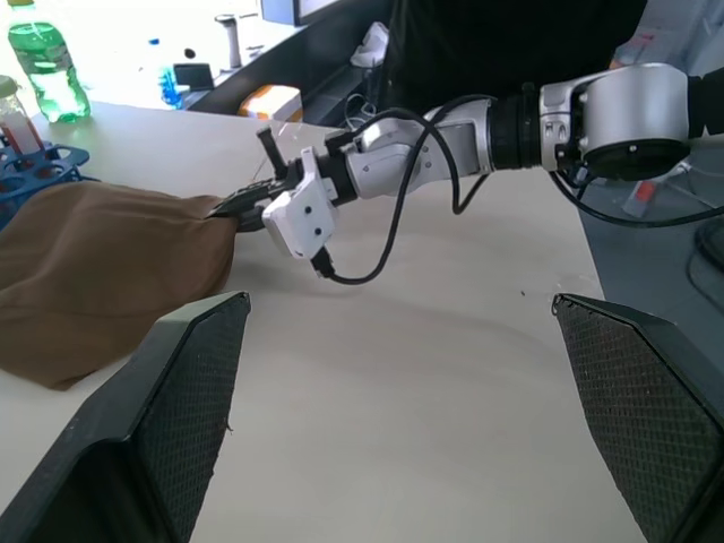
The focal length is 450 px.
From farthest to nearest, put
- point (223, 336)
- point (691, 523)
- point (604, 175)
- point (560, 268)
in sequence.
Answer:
point (560, 268) > point (604, 175) > point (223, 336) > point (691, 523)

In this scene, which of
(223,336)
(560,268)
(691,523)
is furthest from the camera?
(560,268)

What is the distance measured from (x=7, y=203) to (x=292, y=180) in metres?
0.295

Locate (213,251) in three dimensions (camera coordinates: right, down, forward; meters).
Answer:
(-0.130, -0.020, 0.392)

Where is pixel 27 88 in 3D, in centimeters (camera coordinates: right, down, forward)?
(-48.0, -26.8, 63.3)

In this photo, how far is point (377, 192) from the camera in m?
0.377

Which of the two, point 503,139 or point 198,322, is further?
point 503,139

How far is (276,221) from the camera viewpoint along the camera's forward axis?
32.9cm

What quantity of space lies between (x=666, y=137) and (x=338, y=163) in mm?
235

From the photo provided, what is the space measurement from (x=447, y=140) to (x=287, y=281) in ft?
0.617

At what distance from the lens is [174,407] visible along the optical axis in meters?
0.066

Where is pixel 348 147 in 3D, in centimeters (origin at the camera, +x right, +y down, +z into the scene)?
(-1.0, -10.5, 36.8)

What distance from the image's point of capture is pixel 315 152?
1.236 feet

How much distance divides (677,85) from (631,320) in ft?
0.997

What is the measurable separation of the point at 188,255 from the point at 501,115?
27.8 cm

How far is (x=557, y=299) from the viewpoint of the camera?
0.111 m

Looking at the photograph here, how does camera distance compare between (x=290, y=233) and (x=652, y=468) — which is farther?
(x=290, y=233)

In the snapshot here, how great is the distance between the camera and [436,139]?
0.344 meters

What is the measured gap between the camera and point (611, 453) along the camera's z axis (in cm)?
8.1

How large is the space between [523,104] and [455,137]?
0.179 ft

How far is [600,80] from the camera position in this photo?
0.308 m

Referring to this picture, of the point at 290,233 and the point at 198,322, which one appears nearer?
the point at 198,322

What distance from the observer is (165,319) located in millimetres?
78
